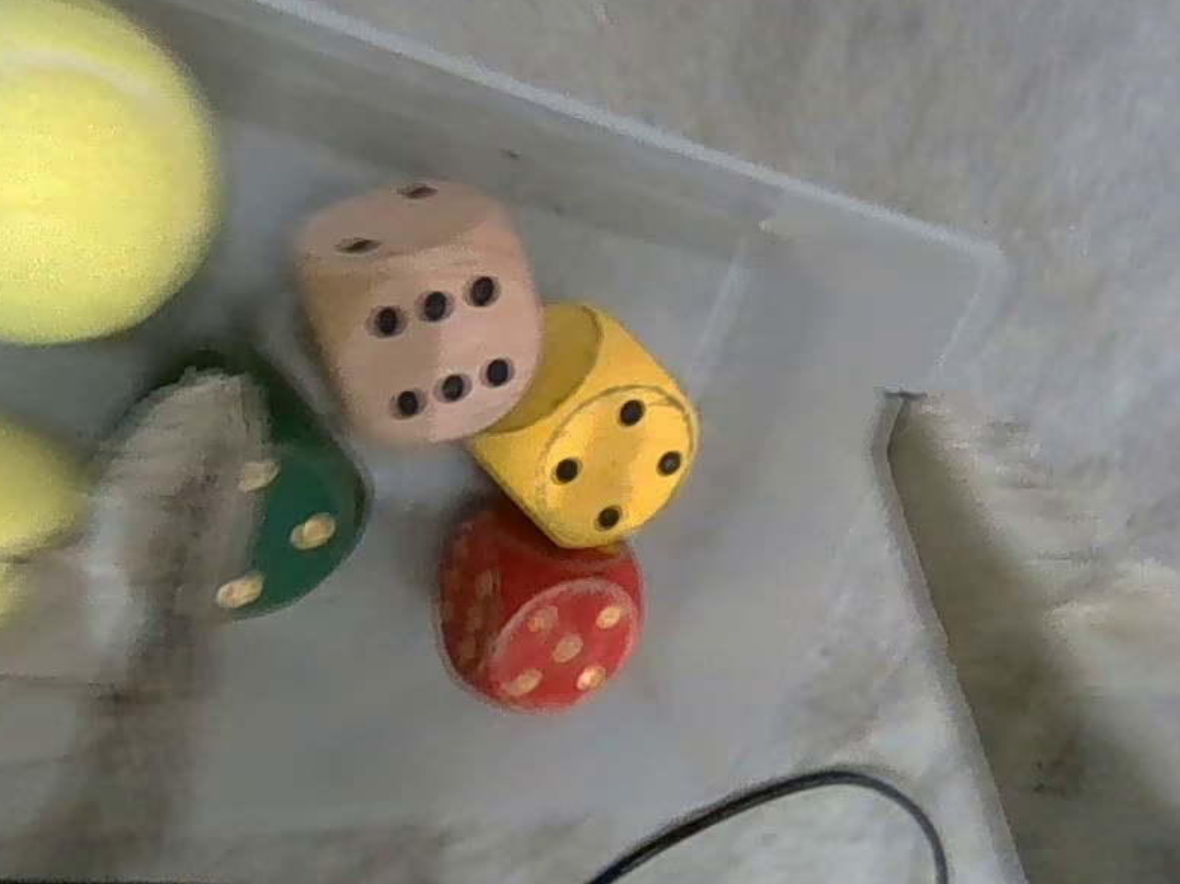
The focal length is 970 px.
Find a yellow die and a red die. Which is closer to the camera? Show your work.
Yellow die: at (597, 435), depth: about 23.4 cm
Red die: at (541, 617), depth: about 25.9 cm
Comparison: 23.4 < 25.9
Answer: yellow die
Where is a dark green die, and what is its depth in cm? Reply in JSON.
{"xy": [298, 513], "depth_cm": 21.2}
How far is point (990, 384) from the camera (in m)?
0.36
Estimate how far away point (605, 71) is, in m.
0.25
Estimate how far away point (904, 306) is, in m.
0.25
